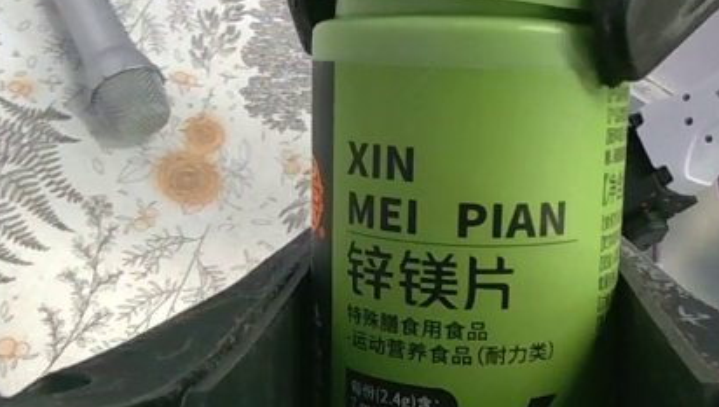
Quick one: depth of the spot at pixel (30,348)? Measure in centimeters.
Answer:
The spot at pixel (30,348) sits about 45 centimeters away.
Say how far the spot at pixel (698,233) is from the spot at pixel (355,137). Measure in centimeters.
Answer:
The distance is about 72 centimeters.
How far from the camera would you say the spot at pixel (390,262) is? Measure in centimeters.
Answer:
It's roughly 10 centimeters from the lens.
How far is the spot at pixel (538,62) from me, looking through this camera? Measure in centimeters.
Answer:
Around 9 centimeters.
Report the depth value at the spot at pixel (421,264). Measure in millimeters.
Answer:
Around 100 millimeters.
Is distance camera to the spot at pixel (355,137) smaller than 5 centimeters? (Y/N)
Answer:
N
